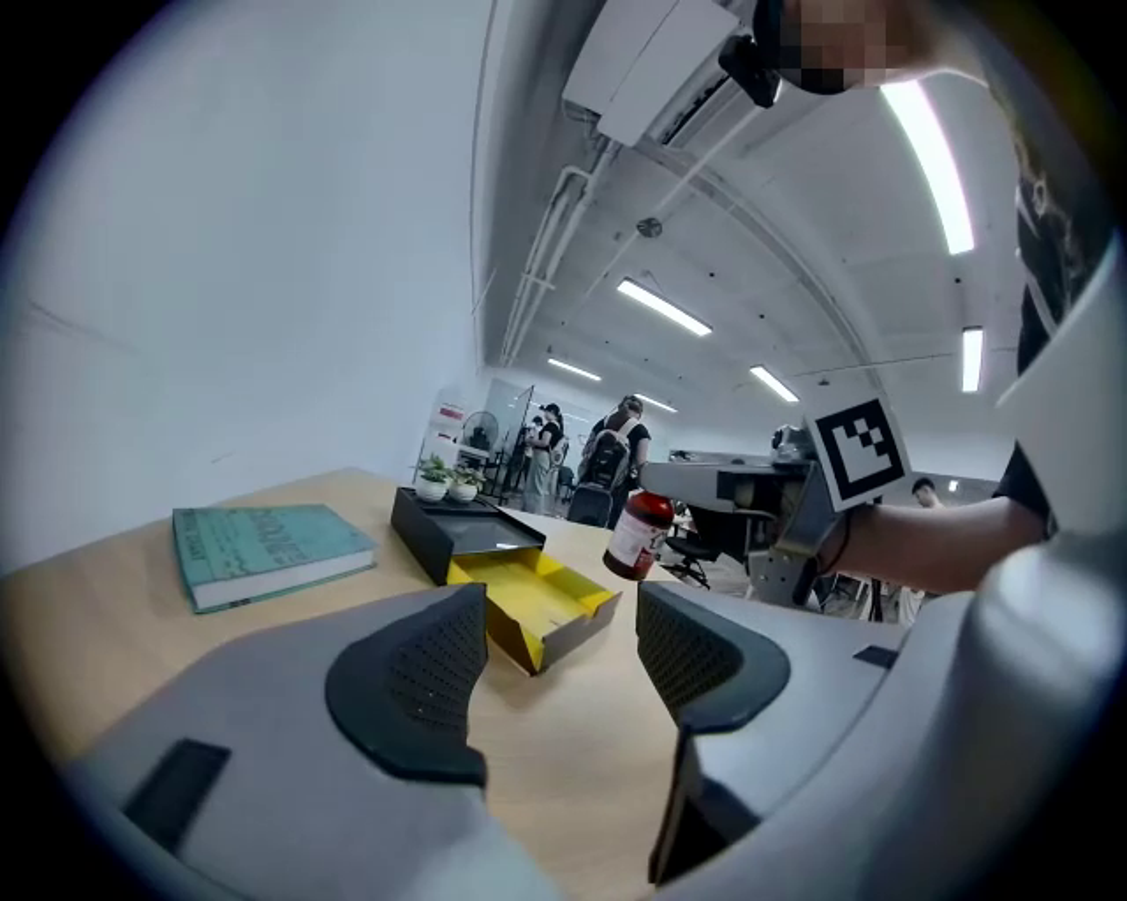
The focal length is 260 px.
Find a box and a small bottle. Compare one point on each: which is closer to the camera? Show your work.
Box: at (541, 607), depth: about 37.5 cm
Small bottle: at (647, 518), depth: about 21.4 cm
Compare the depths: 21.4 < 37.5
Closer: small bottle
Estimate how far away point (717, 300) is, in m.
3.201
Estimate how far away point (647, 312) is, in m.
4.085
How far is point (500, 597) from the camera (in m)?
0.372
